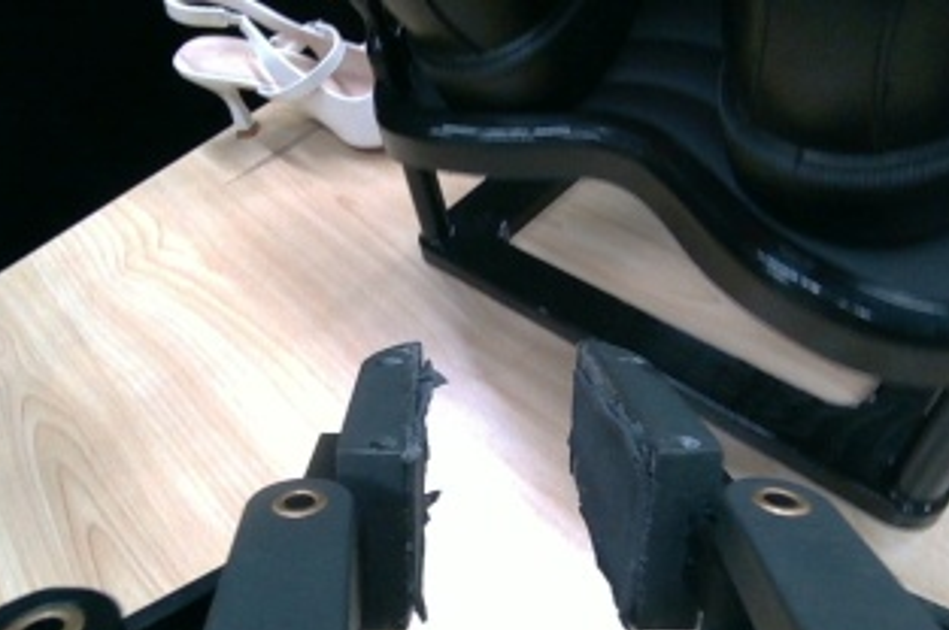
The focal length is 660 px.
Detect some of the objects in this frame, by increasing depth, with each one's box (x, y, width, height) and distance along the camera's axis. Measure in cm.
1. black leather shoe: [382, 0, 255, 112]; 22.7 cm
2. white high-heeled sandal: [164, 0, 218, 148]; 48.0 cm

